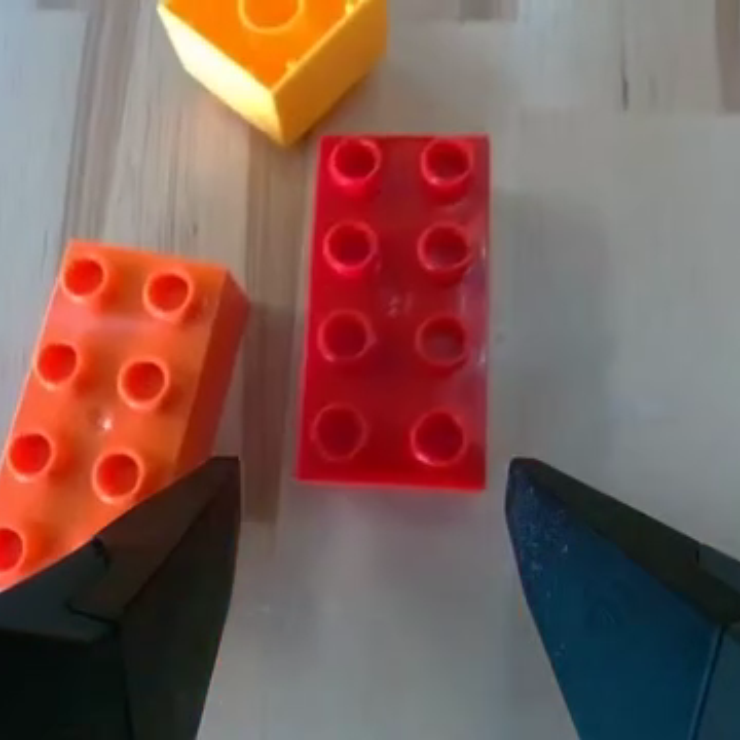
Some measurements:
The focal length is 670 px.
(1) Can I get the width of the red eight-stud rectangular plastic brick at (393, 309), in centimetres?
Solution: 3.0 cm
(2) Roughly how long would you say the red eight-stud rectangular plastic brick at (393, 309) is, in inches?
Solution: 2.4 in
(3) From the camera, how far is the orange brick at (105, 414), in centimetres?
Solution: 11.4 cm
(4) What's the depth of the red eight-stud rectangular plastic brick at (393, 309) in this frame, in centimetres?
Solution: 11.3 cm
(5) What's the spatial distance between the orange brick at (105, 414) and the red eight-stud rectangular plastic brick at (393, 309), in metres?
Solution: 0.052 m
